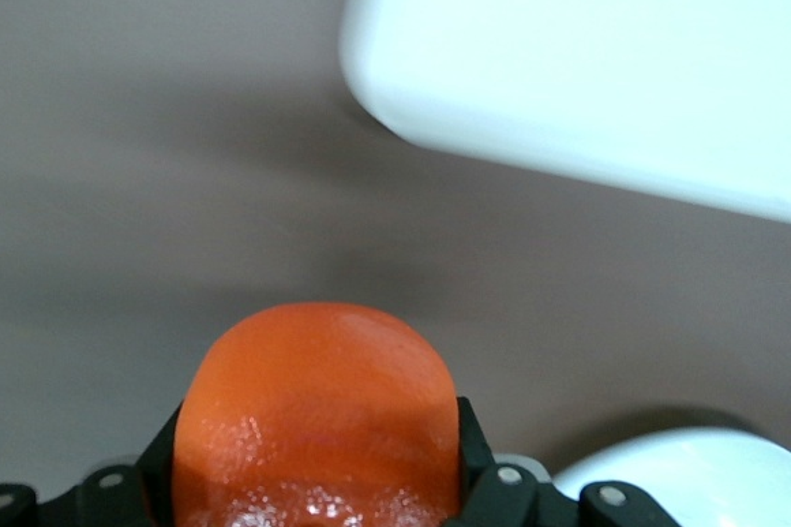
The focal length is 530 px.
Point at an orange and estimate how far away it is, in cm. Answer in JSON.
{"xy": [317, 428], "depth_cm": 11.8}
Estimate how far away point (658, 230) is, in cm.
28.7
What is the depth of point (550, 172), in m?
0.267
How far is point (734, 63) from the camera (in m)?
0.254
